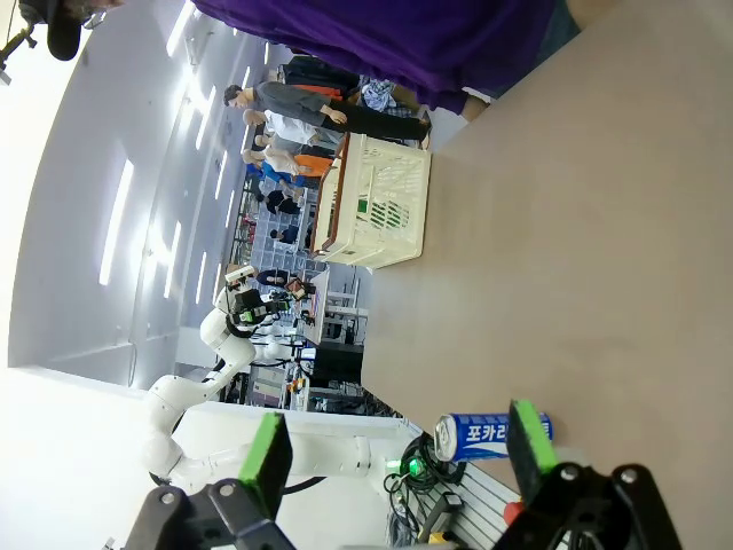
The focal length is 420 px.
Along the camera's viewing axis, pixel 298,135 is 3.50 m out.
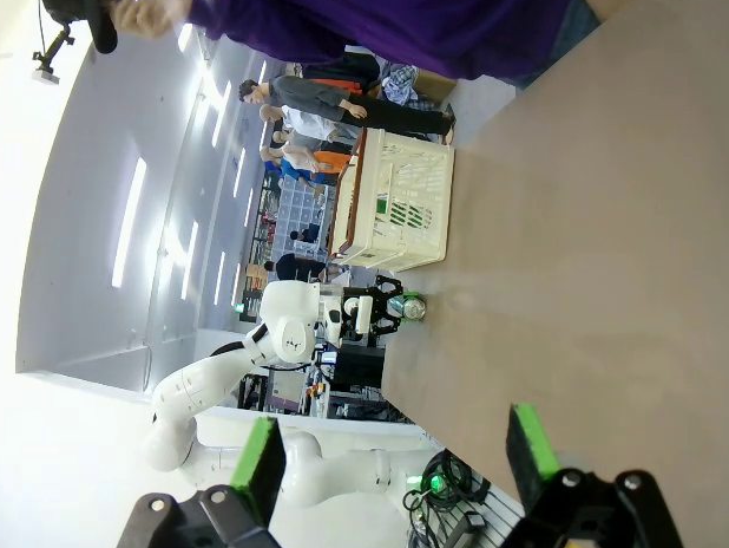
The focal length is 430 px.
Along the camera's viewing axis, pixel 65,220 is 2.13 m out.
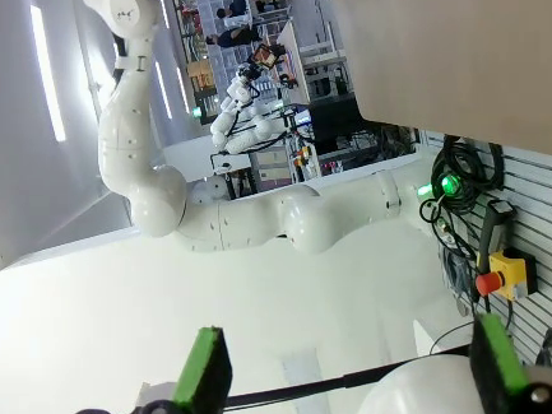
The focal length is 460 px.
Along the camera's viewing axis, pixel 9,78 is 2.50 m out.
